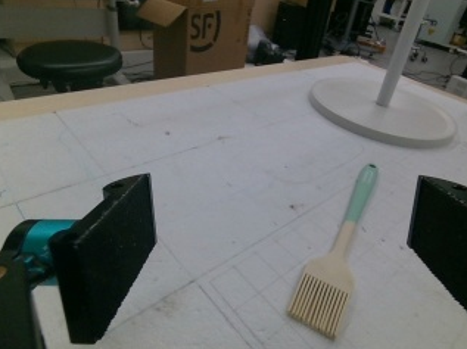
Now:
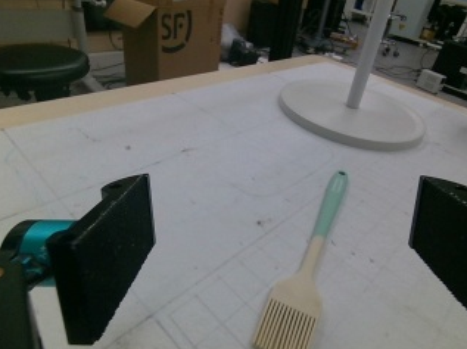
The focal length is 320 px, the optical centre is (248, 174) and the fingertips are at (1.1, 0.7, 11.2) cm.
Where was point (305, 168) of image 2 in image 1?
[336, 160]
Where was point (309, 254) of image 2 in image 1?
[341, 237]
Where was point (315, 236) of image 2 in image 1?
[346, 222]
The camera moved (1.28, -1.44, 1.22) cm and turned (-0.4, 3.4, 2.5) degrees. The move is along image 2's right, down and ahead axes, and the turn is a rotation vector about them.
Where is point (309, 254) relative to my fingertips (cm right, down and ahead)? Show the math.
Same point in image 1: (341, 237)
Lens distortion: small
With the camera's turn undone = (341, 237) rotated by (0.4, -3.4, -2.5) degrees = (323, 230)
Shift in y = 230 - 254 = -24 px
Pixels from centre = 230 - 174 = 56 px
Depth = (focal length * move down - pixels from centre * move ahead) / shift = (320 * (-1.44) - 56 * 1.22) / (-24) = (-460.8 - 68.32) / (-24) = -529.12 / (-24) = 22.0 cm
Right of the camera = (x - centre x) * depth / focal length = (309 - 248) * 22.0 / 320 = 4.2 cm
Down from the camera = (y - centre y) * depth / focal length = (254 - 174) * 22.0 / 320 = 5.5 cm
Offset = (right, down, depth) - fingertips = (4.2, 5.5, 22.0) - (1.1, 0.7, 11.2) = (3.1, 4.8, 10.8) cm
Between the fingers? no
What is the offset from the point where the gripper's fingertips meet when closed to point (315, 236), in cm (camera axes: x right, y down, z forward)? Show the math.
Same point in image 1: (346, 222)
Lens distortion: small
With the camera's turn undone = (346, 222) rotated by (0.4, -3.4, -2.5) degrees = (327, 215)
Shift in y = 215 - 236 = -21 px
Pixels from centre = 215 - 174 = 41 px
Depth = (focal length * move down - pixels from centre * move ahead) / shift = (320 * (-1.44) - 41 * 1.22) / (-21) = (-460.8 - 50.02) / (-21) = -510.82 / (-21) = 24.3 cm
Right of the camera = (x - centre x) * depth / focal length = (315 - 248) * 24.3 / 320 = 5.1 cm
Down from the camera = (y - centre y) * depth / focal length = (236 - 174) * 24.3 / 320 = 4.7 cm
Offset = (right, down, depth) - fingertips = (5.1, 4.7, 24.3) - (1.1, 0.7, 11.2) = (4.0, 4.0, 13.1) cm
Between the fingers? no
